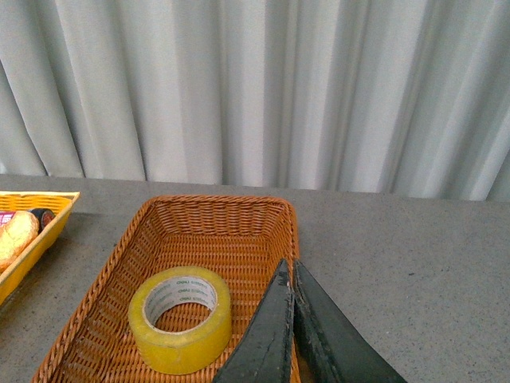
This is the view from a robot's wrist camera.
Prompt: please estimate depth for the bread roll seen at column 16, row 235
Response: The bread roll seen at column 16, row 235 appears at a camera distance of 44.9cm.

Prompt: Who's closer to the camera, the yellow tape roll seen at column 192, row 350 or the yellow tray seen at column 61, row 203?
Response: Between the yellow tape roll seen at column 192, row 350 and the yellow tray seen at column 61, row 203, the one that comes first in depth is the yellow tape roll.

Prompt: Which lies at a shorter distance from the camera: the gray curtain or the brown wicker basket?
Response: In this photo, of the gray curtain and the brown wicker basket, the one closer to the camera is the brown wicker basket.

